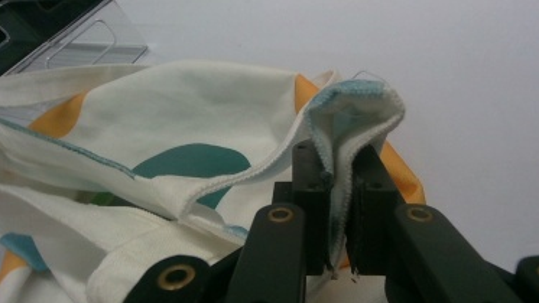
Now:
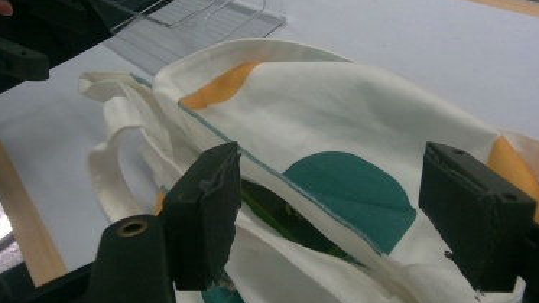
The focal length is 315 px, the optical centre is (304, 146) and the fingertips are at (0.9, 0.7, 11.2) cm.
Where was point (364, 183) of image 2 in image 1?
[207, 164]
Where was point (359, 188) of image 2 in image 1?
[202, 170]
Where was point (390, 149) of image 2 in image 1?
[229, 127]
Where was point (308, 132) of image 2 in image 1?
[153, 136]
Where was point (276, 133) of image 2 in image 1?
[123, 148]
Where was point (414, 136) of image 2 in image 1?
[242, 105]
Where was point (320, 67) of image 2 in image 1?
[145, 73]
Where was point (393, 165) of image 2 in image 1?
[235, 140]
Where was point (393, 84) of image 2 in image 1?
[209, 66]
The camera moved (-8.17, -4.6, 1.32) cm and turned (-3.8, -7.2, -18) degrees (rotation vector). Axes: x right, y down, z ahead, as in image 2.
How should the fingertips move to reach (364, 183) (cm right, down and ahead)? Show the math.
Same point in image 1: (207, 164)
Lens distortion: small
Without the rotation = (207, 164) rotated by (3.8, 7.2, 18) degrees = (251, 119)
Shift in x = 251 - 364 = -113 px
Pixels from centre = 251 - 304 = -53 px
Depth = (focal length × move right - pixels from centre × move ahead) / shift = (315 × (-8.17) - (-53) × 1.32) / (-113) = (-2573.55 - (-69.96)) / (-113) = -2503.59 / (-113) = 22.2 cm
Right of the camera = (x - centre x) × depth / focal length = (364 - 304) × 22.2 / 315 = 4.2 cm
Down from the camera = (y - centre y) × depth / focal length = (183 - 146) × 22.2 / 315 = 2.6 cm
From the fingertips = (right, down, depth) - fingertips = (4.2, 2.6, 22.2) - (0.9, 0.7, 11.2) = (3.3, 1.9, 11.0) cm
Between the fingers? no
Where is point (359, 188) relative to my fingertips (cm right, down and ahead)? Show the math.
Same point in image 1: (202, 170)
Lens distortion: small
Without the rotation = (202, 170) rotated by (3.8, 7.2, 18) degrees = (245, 123)
Shift in x = 245 - 359 = -114 px
Pixels from centre = 245 - 304 = -59 px
Depth = (focal length × move right - pixels from centre × move ahead) / shift = (315 × (-8.17) - (-59) × 1.32) / (-114) = (-2573.55 - (-77.88)) / (-114) = -2495.67 / (-114) = 21.9 cm
Right of the camera = (x - centre x) × depth / focal length = (359 - 304) × 21.9 / 315 = 3.8 cm
Down from the camera = (y - centre y) × depth / focal length = (188 - 146) × 21.9 / 315 = 2.9 cm
From the fingertips = (right, down, depth) - fingertips = (3.8, 2.9, 21.9) - (0.9, 0.7, 11.2) = (2.9, 2.2, 10.7) cm
Between the fingers? no
